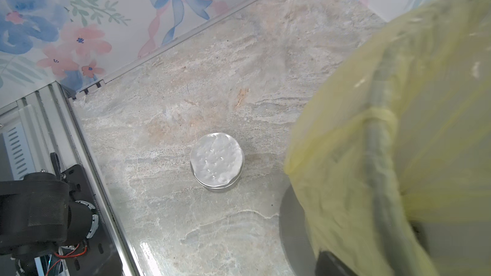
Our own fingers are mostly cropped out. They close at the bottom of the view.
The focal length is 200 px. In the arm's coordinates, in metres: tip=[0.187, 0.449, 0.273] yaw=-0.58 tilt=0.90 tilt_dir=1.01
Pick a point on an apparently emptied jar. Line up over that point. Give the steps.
Apparently emptied jar: pixel (216, 158)
Spot straight below the gripper: (229, 252)
Offset right in the picture ≈ -0.018 m
Offset up in the picture ≈ 0.123 m
Picture right, in the arm's axes = (cos(yaw), sin(yaw)) = (cos(-0.58), sin(-0.58)) = (0.836, -0.548)
Picture up, in the arm's axes = (-sin(yaw), cos(yaw)) = (0.548, 0.836)
Move = offset right × picture right + offset up × picture up = -0.018 × (0.836, -0.548) + 0.123 × (0.548, 0.836) = (0.052, 0.113) m
New position = tip + move = (0.187, 0.449) + (0.052, 0.113) = (0.239, 0.562) m
Distance to move = √(0.052² + 0.113²) = 0.124 m
Already lined up (within 0.02 m)? 0.124 ≥ 0.02, so no
